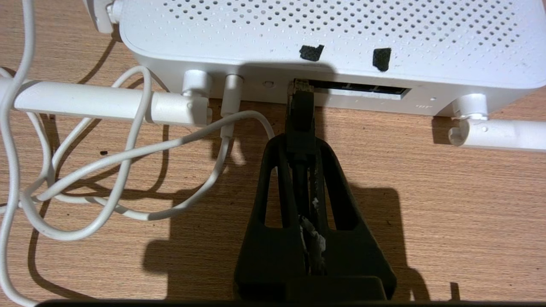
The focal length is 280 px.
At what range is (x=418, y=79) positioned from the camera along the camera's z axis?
0.115m

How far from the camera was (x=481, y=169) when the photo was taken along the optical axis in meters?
0.145

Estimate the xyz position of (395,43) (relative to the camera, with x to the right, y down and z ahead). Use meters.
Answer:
(0.051, -0.048, 0.116)

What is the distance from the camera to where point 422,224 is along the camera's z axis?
13.6 cm

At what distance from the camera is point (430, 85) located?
119 mm

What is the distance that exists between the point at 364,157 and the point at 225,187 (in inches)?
2.87

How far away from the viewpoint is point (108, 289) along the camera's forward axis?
120 mm

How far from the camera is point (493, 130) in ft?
0.398

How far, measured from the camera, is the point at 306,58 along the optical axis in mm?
112

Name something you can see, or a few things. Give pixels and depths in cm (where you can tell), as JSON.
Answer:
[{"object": "ethernet cable", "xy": [301, 86]}, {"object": "router", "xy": [324, 38], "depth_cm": 11.5}]

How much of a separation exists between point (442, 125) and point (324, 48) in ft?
0.280

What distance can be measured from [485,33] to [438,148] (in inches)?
2.24

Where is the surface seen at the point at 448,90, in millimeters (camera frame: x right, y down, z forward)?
(77, -29, 121)

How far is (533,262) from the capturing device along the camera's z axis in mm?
133

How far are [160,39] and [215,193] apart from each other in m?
0.072
